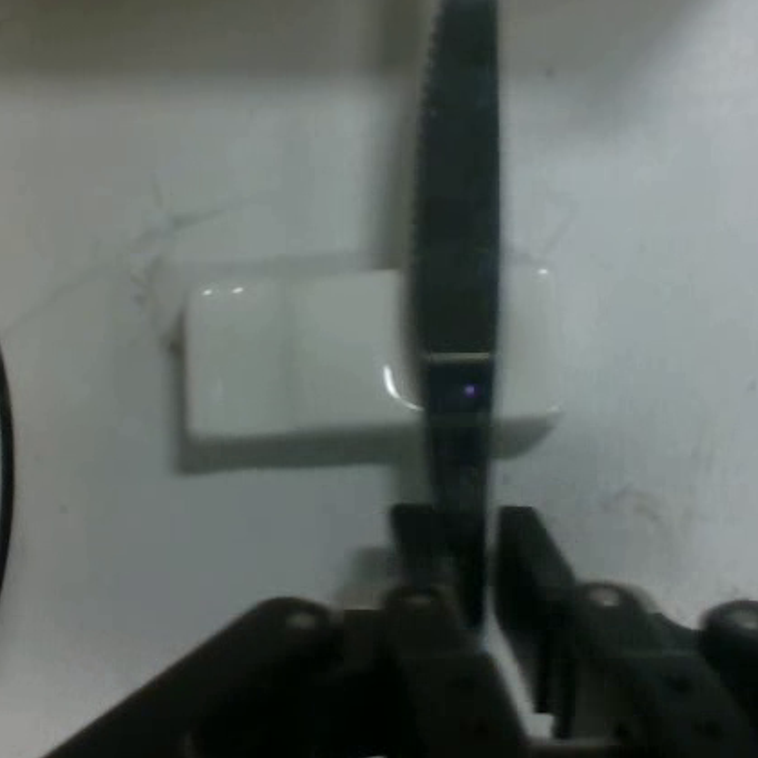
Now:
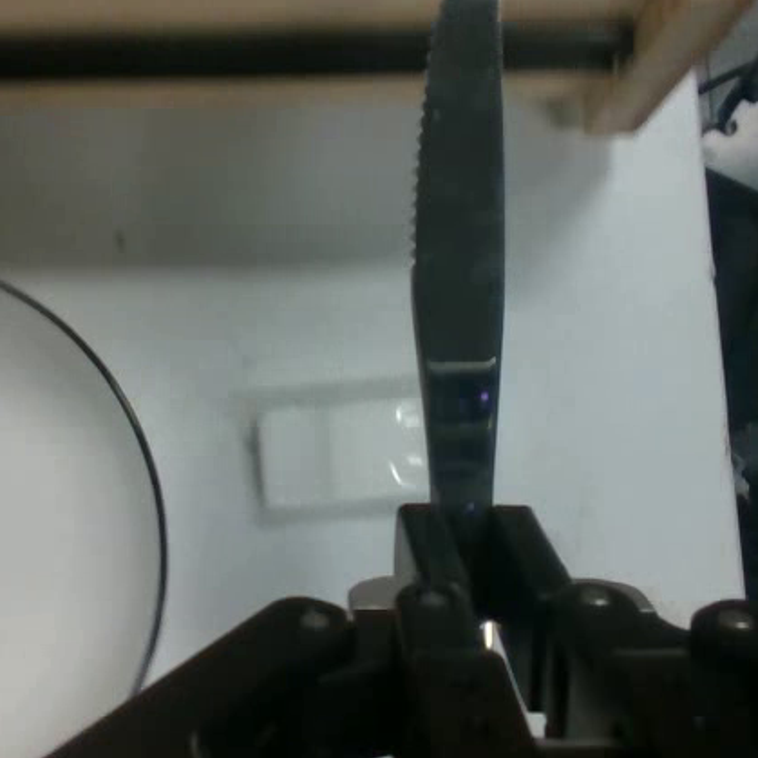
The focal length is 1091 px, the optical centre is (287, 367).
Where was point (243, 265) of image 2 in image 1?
[175, 76]
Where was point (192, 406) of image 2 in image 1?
[86, 287]
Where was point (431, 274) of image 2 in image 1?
moved
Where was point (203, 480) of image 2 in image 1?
[97, 400]
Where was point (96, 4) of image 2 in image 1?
out of view
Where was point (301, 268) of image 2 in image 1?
[263, 85]
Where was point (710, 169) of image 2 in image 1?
out of view
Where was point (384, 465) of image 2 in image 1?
[369, 379]
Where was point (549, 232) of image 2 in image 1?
[647, 43]
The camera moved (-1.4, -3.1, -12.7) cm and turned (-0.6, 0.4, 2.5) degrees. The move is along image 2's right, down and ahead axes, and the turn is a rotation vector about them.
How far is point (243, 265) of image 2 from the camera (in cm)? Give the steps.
Same point in image 1: (175, 76)
Lens distortion: small
Corrected for the turn = (175, 76) rotated by (0.6, -0.4, -2.5) degrees = (154, 69)
Parallax in y = 69 - 265 = -196 px
Pixels from centre = 69 - 367 = -298 px
Depth = (focal length × move down - pixels from centre × move ahead) / parallax = (1091 × (-3.1) - (-298) × (-12.7)) / (-196) = (-3382.1 - 3784.6) / (-196) = -7166.7 / (-196) = 36.6 cm
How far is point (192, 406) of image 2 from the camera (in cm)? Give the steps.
Same point in image 1: (86, 287)
Lens distortion: small
Corrected for the turn = (86, 287) rotated by (0.6, -0.4, -2.5) degrees = (74, 284)
Parallax in y = 284 - 406 = -122 px
Pixels from centre = 284 - 367 = -83 px
Depth = (focal length × move down - pixels from centre × move ahead) / parallax = (1091 × (-3.1) - (-83) × (-12.7)) / (-122) = (-3382.1 - 1054.1) / (-122) = -4436.2 / (-122) = 36.4 cm
